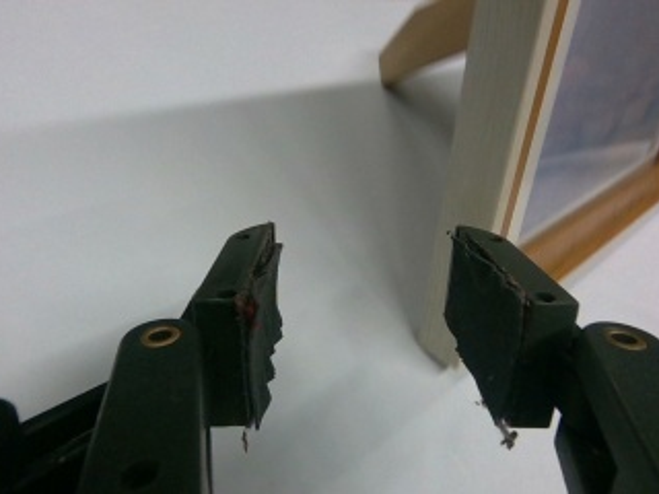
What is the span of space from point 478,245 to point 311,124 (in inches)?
6.90

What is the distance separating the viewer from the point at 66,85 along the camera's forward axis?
0.211 m

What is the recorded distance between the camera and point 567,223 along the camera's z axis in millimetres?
234

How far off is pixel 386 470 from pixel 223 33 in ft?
0.890

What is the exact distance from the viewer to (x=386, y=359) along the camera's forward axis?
6.49 inches

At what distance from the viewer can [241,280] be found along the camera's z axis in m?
0.078

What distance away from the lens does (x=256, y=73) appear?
0.269m

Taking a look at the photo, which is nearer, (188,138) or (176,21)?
(188,138)

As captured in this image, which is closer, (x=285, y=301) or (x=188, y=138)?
(x=285, y=301)

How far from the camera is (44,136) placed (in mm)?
186

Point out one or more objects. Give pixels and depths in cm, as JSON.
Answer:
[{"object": "wooden prop", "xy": [423, 40], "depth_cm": 26.8}]

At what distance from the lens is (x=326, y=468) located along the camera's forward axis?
13.3 centimetres

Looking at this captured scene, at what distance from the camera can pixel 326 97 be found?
0.896ft

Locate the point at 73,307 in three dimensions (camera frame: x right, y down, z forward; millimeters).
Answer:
(-83, 20, 143)

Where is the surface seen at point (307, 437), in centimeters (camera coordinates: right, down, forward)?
(-0.7, 5.9, 13.8)

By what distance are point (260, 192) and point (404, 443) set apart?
0.119 metres

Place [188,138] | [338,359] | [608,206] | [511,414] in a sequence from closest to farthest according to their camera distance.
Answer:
[511,414]
[338,359]
[188,138]
[608,206]
